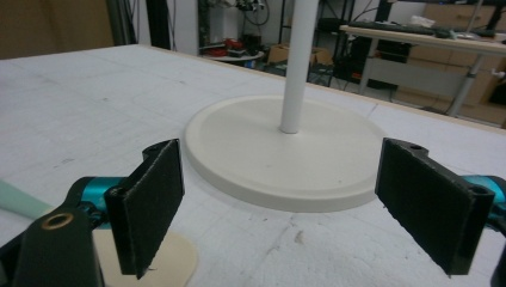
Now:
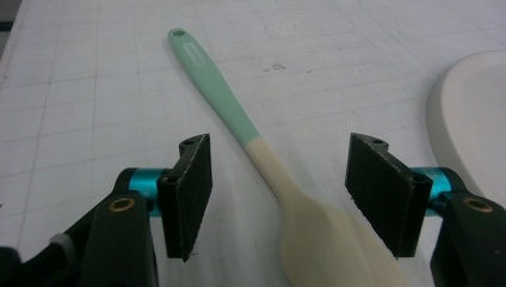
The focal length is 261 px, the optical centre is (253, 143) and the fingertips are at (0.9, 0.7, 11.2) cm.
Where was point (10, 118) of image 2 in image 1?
out of view
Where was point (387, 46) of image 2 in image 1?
[155, 120]
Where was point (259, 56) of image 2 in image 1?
[48, 160]
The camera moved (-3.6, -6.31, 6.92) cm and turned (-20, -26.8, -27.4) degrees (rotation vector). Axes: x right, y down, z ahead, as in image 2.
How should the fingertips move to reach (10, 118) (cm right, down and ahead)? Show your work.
Match in image 1: out of view, so can't triangulate
Depth by eye ~ 12.9 cm
Right of the camera ~ -12.2 cm
Down from the camera ~ -1.2 cm
Offset = (right, down, depth) - fingertips = (-12.2, -1.2, 12.9) - (0.9, 0.7, 11.2) = (-13.1, -1.9, 1.7) cm
Between the fingers? no
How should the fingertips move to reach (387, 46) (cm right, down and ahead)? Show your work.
Match in image 1: (155, 120)
Lens distortion: small
Without the rotation = (155, 120) rotated by (20, 26.8, 27.4) degrees = (320, 9)
Parallax in x = 320 - 387 = -67 px
Pixels from centre = 320 - 253 = 67 px
Depth = (focal length * move right - pixels from centre * move ahead) / parallax = (261 * (-3.6) - 67 * 6.92) / (-67) = (-939.6 - 463.64) / (-67) = -1403.24 / (-67) = 20.9 cm
Right of the camera ~ 10.9 cm
Down from the camera ~ -7.8 cm
Offset = (right, down, depth) - fingertips = (10.9, -7.8, 20.9) - (0.9, 0.7, 11.2) = (10.0, -8.5, 9.7) cm
Between the fingers? no
